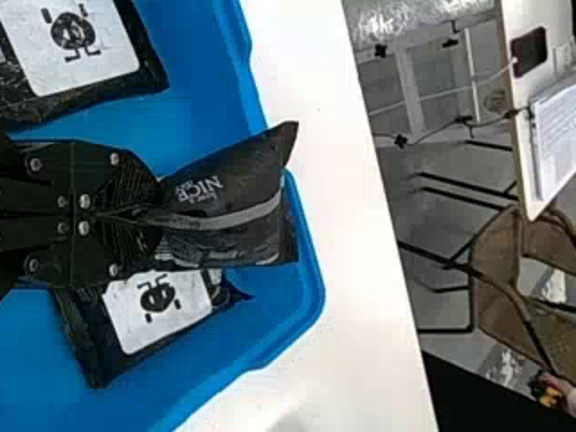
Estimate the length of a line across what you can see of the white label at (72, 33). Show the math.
Physical size: about 6.5 cm
Edges: (16, 50), (121, 19)
Size in pixels = sqrt((121 - 16)^2 + (50 - 19)^2) = 109 px
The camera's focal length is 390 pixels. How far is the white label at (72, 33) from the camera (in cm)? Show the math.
Distance = focal length * physical size / size in pixels = 390 * 6.5 / 109 = 23.3 cm
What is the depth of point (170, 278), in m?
0.289
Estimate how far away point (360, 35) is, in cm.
157.7
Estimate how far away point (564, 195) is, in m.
3.296
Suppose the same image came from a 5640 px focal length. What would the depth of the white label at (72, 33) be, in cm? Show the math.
Distance = focal length * physical size / size in pixels = 5640 * 6.5 / 109 = 336.3 cm
